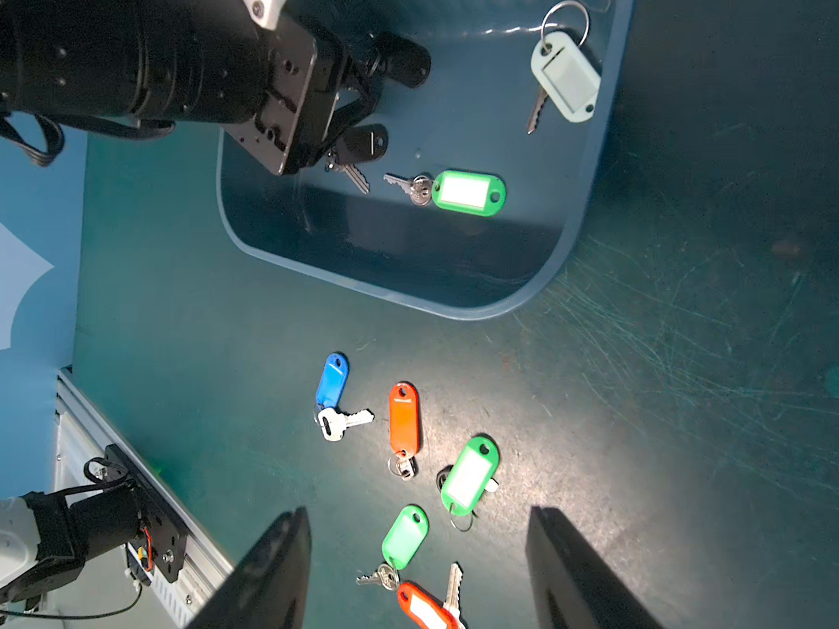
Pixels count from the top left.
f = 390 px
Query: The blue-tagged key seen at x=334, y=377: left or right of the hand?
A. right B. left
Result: B. left
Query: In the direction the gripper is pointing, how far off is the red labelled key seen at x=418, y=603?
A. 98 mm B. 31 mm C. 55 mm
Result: A. 98 mm
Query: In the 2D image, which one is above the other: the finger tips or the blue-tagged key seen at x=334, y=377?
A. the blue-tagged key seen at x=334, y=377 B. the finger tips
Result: A. the blue-tagged key seen at x=334, y=377
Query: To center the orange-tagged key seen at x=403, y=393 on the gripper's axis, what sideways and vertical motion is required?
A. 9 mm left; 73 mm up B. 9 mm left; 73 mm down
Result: B. 9 mm left; 73 mm down
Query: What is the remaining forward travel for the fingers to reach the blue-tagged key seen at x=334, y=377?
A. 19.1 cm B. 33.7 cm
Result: A. 19.1 cm
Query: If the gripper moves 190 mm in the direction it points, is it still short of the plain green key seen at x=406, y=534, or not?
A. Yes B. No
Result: B. No
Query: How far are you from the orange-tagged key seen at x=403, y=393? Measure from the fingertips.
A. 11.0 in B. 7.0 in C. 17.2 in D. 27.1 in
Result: B. 7.0 in
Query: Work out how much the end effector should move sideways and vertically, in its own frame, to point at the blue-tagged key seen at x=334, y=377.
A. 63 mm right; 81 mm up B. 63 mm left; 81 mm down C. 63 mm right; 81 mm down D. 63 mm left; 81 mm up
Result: B. 63 mm left; 81 mm down
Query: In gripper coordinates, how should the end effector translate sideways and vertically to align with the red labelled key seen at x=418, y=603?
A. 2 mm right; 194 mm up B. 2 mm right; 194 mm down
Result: B. 2 mm right; 194 mm down
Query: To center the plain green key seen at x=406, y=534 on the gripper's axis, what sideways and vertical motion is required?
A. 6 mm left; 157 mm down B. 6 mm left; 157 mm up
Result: A. 6 mm left; 157 mm down
